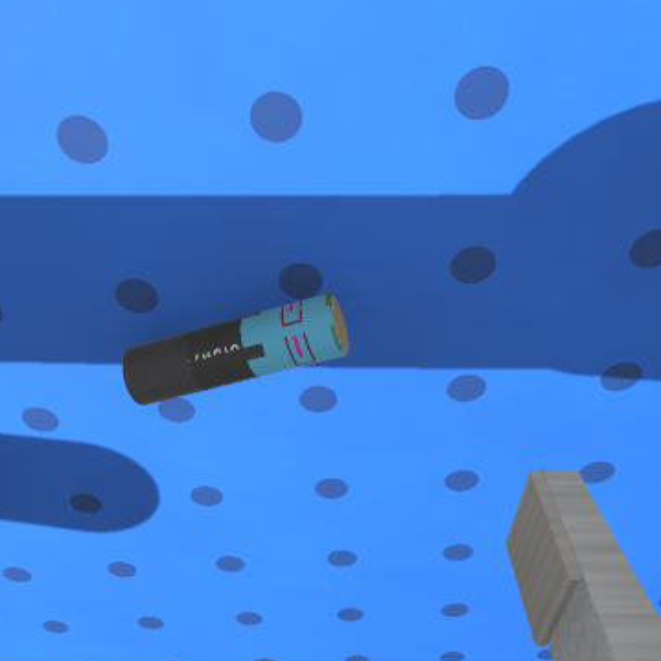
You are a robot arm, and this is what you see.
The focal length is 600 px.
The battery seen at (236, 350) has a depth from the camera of 16.8 centimeters.
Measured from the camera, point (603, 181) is 15.6 centimeters away.
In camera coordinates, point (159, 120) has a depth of 14.1 centimeters.
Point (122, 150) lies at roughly 14.6 centimeters from the camera.
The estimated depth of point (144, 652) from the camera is 32.3 centimeters.
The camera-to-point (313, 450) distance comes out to 22.2 centimeters.
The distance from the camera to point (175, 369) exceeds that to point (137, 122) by 3.0 centimeters.
